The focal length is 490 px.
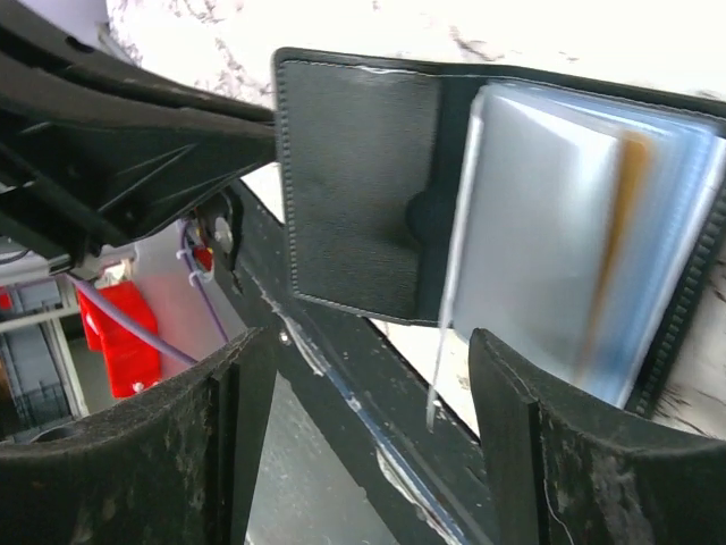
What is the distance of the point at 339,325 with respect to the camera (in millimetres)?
301

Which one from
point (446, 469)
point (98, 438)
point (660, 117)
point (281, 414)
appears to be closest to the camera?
point (98, 438)

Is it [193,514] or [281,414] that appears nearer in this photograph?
[193,514]

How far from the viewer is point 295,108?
0.173m

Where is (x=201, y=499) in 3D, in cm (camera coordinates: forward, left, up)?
(9.2, 3.0, -4.2)

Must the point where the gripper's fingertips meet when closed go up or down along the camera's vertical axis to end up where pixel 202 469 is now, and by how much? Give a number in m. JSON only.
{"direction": "down", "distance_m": 0.017}

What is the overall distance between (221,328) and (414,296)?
0.329m

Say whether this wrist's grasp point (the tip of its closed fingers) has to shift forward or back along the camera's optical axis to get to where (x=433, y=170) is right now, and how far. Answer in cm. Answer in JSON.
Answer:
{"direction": "forward", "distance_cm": 1.9}

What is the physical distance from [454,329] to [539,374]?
0.102 meters

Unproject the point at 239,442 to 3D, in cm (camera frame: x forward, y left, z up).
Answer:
(11.5, 2.8, -3.9)

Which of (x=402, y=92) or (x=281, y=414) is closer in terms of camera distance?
(x=402, y=92)

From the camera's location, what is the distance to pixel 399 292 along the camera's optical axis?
0.653 ft

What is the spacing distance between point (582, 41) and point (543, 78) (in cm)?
1.5

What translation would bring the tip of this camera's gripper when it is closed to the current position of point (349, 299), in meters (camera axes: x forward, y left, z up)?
(0.060, 0.008, 0.008)

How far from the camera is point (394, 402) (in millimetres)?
272

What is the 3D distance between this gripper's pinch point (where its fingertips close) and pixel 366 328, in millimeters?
128

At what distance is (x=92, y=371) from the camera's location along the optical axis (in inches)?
89.54

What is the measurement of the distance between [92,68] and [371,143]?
0.352 feet

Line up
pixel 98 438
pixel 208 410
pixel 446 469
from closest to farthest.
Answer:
pixel 98 438
pixel 208 410
pixel 446 469

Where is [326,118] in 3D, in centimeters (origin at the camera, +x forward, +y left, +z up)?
(17.1, 1.2, 5.3)

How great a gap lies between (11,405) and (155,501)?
256.4 cm

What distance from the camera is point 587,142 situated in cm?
12.8

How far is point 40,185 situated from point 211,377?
0.418 ft

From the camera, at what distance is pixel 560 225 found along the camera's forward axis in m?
0.143

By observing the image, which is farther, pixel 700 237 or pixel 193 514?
pixel 700 237

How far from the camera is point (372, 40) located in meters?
0.210

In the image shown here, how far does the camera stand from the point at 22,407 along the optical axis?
6.952 feet
